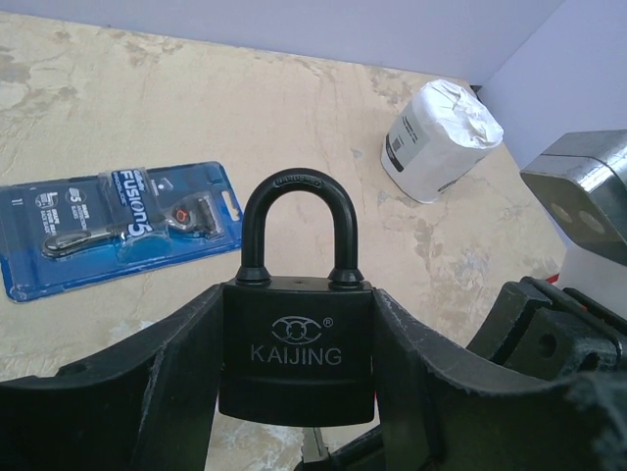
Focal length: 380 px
[request] In an unmirrored copy of the camera image, which side of the white roll would the black padlock appear on: right or left?
[reply] Left.
[request] Suppose the black padlock is dragged straight away from the white roll. Which way does it move in the camera's view, left or right?
[reply] Left.
[request] To get the black padlock sharp after focusing on the white roll, would the focus have to move farther out?
[reply] No.
[request] Is the claim 'the black padlock is nearer the camera than the white roll' false?
[reply] No.
